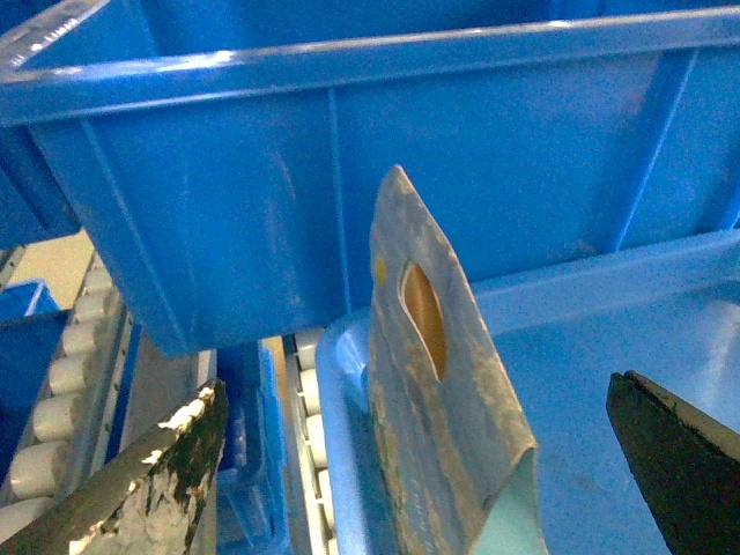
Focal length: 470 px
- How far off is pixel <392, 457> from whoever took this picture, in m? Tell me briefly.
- Depth: 0.199 m.
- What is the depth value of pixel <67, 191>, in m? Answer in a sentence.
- The depth is 0.199 m.
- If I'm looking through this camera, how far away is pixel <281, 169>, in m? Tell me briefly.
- 0.217 m, roughly.
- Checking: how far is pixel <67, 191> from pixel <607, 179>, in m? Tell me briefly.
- Straight line: 0.284 m.
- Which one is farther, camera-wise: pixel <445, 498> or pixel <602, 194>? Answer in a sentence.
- That would be pixel <602, 194>.
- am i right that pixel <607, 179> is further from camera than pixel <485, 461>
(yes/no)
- Yes
